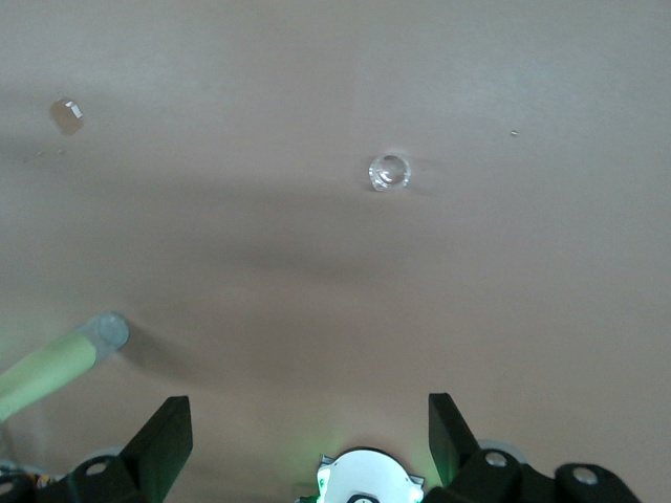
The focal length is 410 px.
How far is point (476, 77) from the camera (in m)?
0.523
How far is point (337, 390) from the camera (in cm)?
69.3
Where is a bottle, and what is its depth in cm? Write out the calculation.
Position in the image: (57, 368)
Edge pixels: (47, 343), (69, 381)
Apparent size = sqrt((69 - 47)^2 + (381 - 343)^2) = 44 px
Real size: about 6.8 cm
Depth = focal length * real size / apparent size = 410 * 6.8 / 44 = 63.4 cm
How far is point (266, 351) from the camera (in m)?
0.698
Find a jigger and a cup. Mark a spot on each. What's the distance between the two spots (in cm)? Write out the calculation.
Jigger: pixel (67, 115), depth: about 65.1 cm
Cup: pixel (389, 171), depth: about 57.6 cm
Offset across the image: about 52.2 cm
Depth offset = 65.1 - 57.6 = 7.5 cm
Straight-line distance = sqrt(offset across the image^2 + depth offset^2) = sqrt(52.2^2 + 7.5^2) = 52.7 cm
